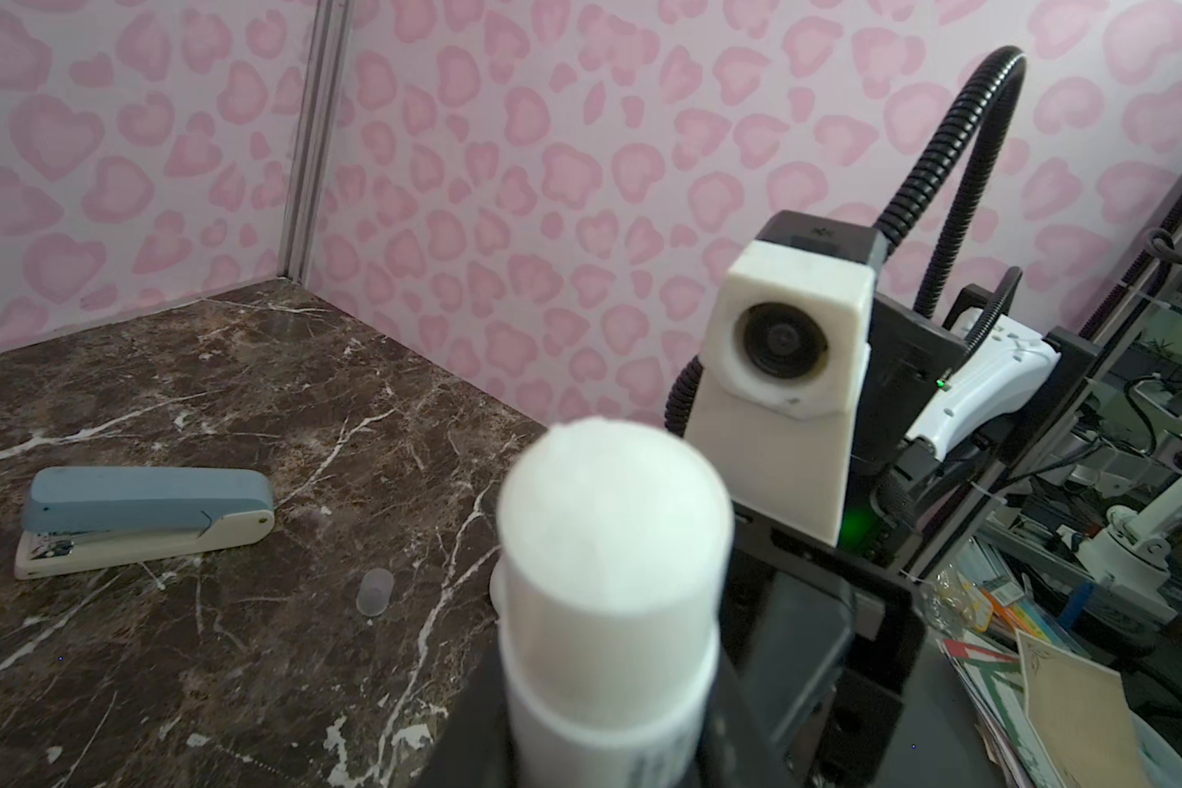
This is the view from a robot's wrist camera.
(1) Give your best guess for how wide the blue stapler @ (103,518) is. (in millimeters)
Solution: approximately 70mm
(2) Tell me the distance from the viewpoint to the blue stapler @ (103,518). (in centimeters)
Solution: approximately 36.8cm
